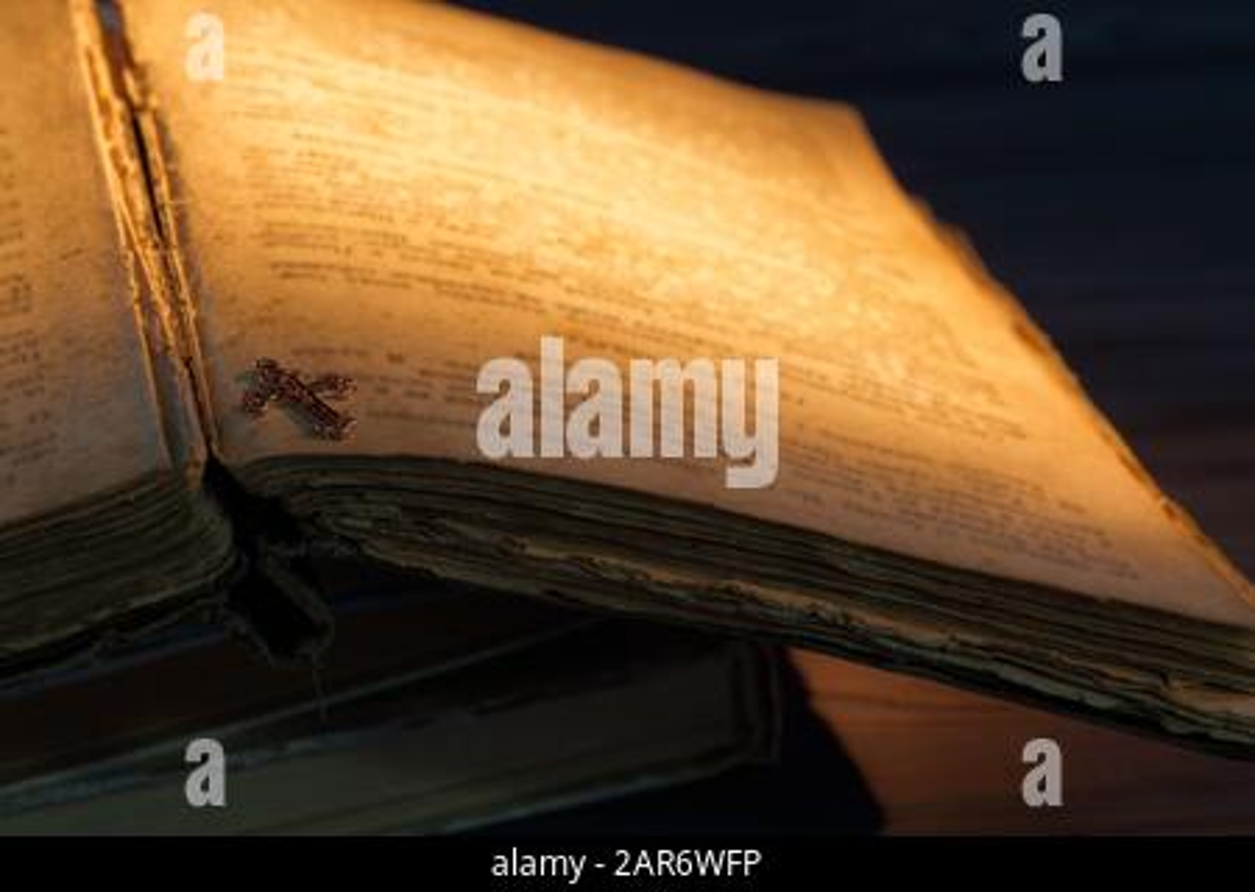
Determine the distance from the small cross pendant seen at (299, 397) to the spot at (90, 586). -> 5.1 centimeters
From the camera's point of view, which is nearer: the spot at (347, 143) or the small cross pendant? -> the small cross pendant
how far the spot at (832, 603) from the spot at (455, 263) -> 11.5 centimeters
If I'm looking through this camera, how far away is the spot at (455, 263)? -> 71.5 centimeters
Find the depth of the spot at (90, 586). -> 63.1 centimeters
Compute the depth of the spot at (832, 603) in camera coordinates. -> 65.8 centimeters
